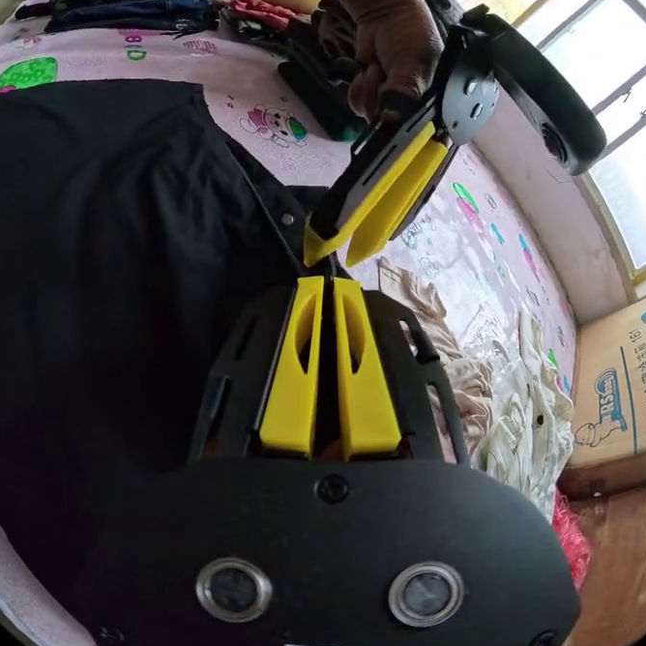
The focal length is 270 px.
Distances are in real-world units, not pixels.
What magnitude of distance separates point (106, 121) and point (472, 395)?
754 millimetres

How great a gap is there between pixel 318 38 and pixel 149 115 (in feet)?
1.532

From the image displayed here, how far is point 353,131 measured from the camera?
544mm

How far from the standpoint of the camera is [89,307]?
216 millimetres

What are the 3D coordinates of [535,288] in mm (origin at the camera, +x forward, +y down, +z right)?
(1107, -131, 1068)

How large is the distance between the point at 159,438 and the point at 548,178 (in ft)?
7.835

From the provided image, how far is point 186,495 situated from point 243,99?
67.9 cm

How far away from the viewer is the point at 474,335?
1.988 ft

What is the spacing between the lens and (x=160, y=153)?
11.09 inches

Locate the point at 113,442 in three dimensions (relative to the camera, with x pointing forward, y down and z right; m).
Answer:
(0.197, 0.119, -0.191)

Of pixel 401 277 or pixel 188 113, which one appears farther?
pixel 401 277

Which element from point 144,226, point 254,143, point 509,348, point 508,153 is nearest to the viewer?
point 144,226

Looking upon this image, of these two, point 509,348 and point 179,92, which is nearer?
point 179,92

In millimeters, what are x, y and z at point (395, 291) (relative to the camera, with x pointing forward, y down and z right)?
(499, -57, 137)

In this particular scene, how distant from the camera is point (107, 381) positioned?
210 mm

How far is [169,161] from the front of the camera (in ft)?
0.944

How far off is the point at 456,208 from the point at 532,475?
0.883 m

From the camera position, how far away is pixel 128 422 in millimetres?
210

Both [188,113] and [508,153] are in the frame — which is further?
[508,153]

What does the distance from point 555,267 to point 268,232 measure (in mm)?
2294

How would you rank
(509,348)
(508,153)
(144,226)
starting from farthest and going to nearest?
(508,153) → (509,348) → (144,226)

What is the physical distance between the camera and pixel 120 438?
0.202 metres

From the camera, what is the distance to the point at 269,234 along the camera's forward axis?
321mm
